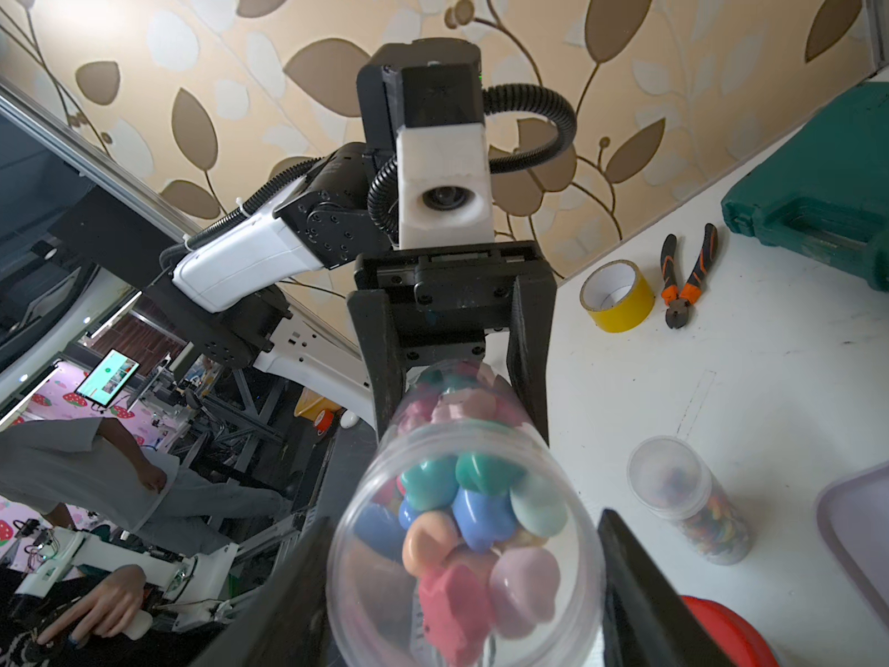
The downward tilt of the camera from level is 28°.
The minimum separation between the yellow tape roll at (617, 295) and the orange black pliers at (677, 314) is 1.8 cm.
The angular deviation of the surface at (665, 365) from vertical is 90°.
